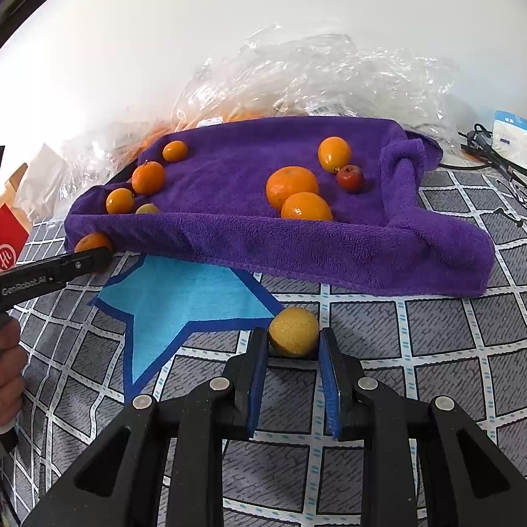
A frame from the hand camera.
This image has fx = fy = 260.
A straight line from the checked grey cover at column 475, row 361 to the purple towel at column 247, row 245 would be one hundred forty-two millimetres long.
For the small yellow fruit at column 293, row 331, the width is twenty-three millimetres.
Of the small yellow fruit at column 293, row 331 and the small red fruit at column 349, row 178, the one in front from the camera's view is the small yellow fruit.
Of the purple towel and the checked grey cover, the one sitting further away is the purple towel.
